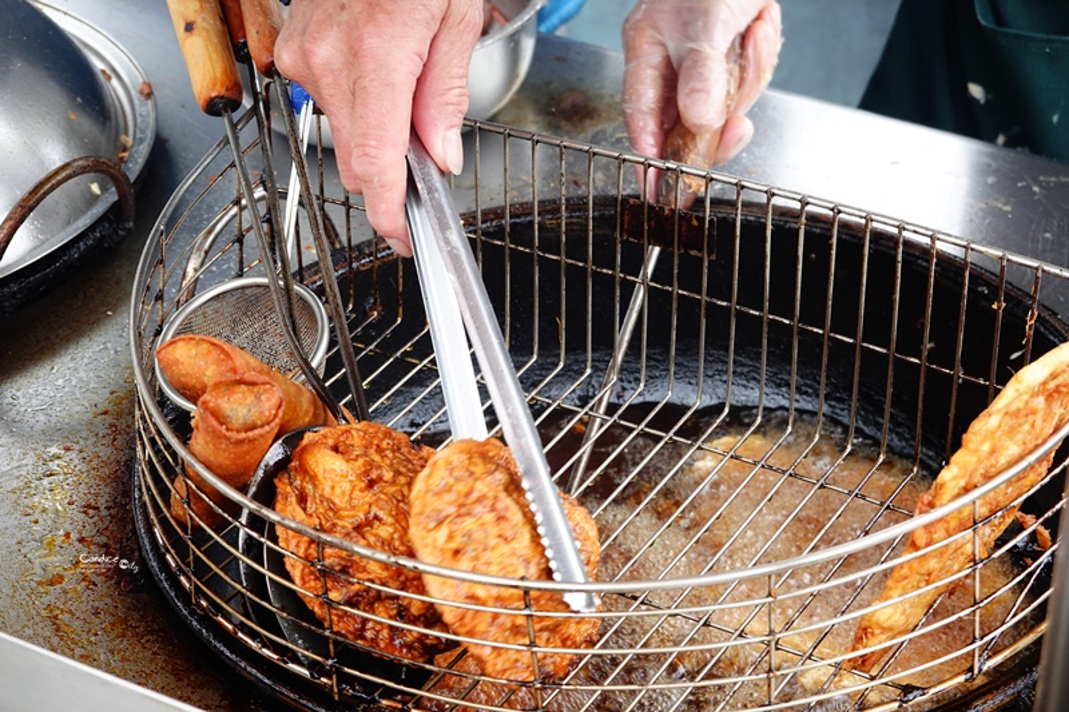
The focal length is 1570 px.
Out of the fried oyster fritter at (497, 545) and the fried spring roll at (231, 365), the one further from the camera is the fried spring roll.
The wire skimmer strainer at (251, 326) has a depth from the camera of 88 cm.
Of the stainless steel tongs at (485, 337) and the surface at (711, 505), nearest the camera position is the stainless steel tongs at (485, 337).
